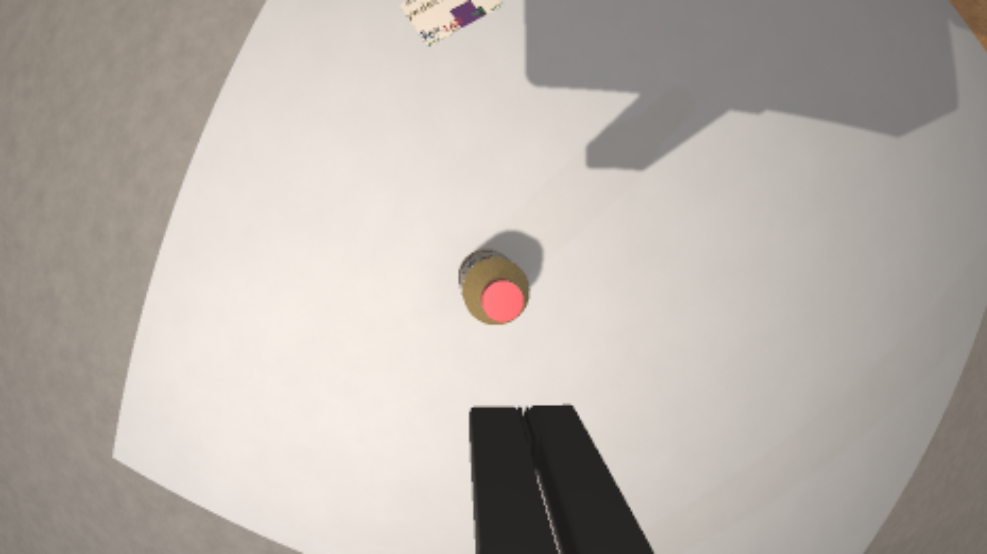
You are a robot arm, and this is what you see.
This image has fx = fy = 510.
Question: In the wrist view, how should the gripper be shifted to sit in line with the card? Answer in inches.
Answer: 1.0in left and 10.3in up

Question: how do i move the hand so it points straight at the spot at pixel 370,204, left/right and up/down
Answer in inches.
Answer: 3.9in left and 2.5in up

Question: The bottle: nearer than 7in to the end effector's fingertips?
Answer: no

Question: How much farther forward along the approach axis is the spot at pixel 370,204 than the fingertips? Answer in inches.
Answer: 13.4in

Question: Tool tip moves 6in along its heading. Still short of the card afterwards?
Answer: yes

Question: Measure the sideways offset of the spot at pixel 665,302 from the jaws. Answer in inches.
Answer: 7.8in right

Question: Question for the scene: gripper goes 31in ahead in its facing direction — is the spot at pixel 665,302 still beyond it?
Answer: no

